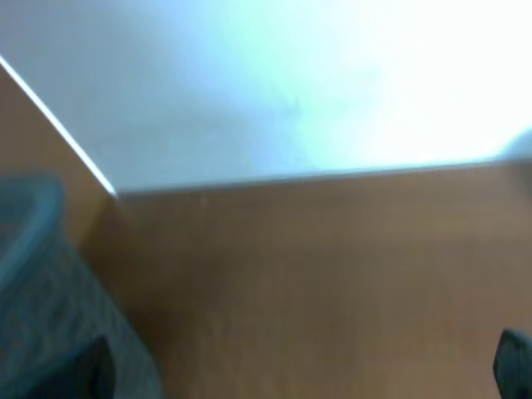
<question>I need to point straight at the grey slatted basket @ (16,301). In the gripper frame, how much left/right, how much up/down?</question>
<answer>179 millimeters to the left, then 79 millimeters down</answer>
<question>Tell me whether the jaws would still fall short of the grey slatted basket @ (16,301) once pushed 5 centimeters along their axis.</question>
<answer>yes</answer>
